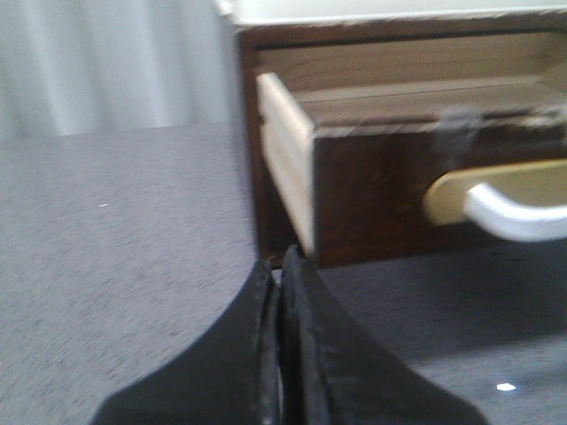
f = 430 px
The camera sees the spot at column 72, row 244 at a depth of 441mm.
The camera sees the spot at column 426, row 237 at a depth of 216mm.
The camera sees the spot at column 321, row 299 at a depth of 89mm.
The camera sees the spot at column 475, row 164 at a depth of 199mm.
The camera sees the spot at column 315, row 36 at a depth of 304mm.
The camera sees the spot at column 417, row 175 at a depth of 197mm.
